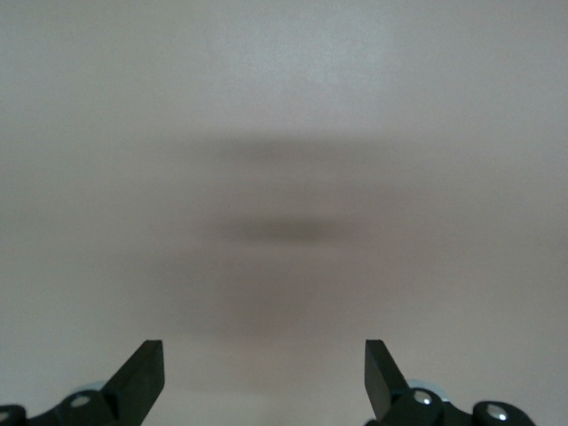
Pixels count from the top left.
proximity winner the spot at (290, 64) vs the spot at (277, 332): the spot at (290, 64)
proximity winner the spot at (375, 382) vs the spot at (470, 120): the spot at (375, 382)
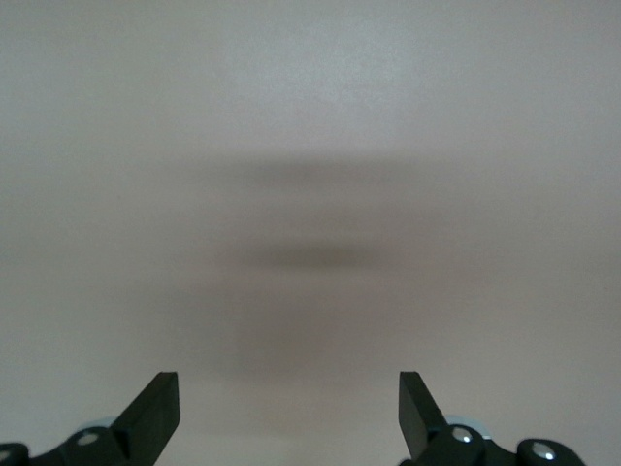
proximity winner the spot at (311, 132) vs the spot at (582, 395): the spot at (311, 132)
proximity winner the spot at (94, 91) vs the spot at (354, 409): the spot at (94, 91)
